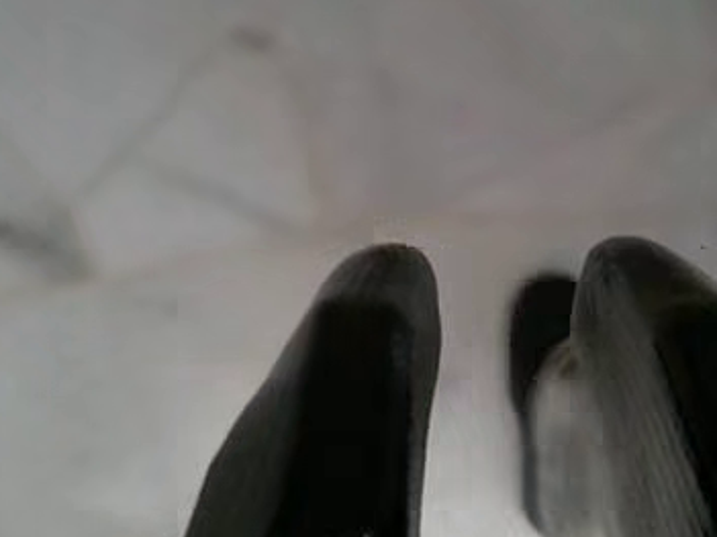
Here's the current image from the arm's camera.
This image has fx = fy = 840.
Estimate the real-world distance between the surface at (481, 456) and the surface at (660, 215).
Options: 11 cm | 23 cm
23 cm
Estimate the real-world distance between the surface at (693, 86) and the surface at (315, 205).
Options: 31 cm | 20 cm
31 cm
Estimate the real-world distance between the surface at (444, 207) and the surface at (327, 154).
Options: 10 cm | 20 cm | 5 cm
10 cm
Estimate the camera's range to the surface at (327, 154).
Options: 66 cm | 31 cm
66 cm
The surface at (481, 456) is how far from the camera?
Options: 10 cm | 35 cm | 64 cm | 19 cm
64 cm
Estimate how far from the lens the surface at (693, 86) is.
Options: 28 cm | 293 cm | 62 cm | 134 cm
62 cm
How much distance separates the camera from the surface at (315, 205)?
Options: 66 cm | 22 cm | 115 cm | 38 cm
66 cm
